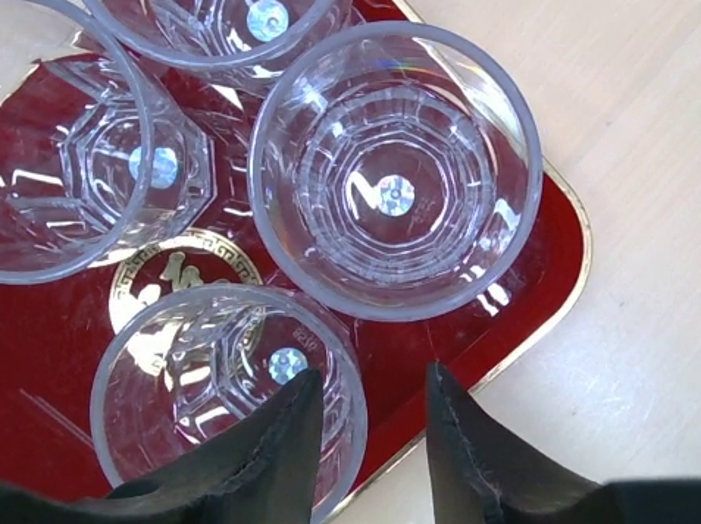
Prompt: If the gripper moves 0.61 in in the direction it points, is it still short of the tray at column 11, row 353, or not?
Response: yes

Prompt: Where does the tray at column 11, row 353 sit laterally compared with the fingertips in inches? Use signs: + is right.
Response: -5.1

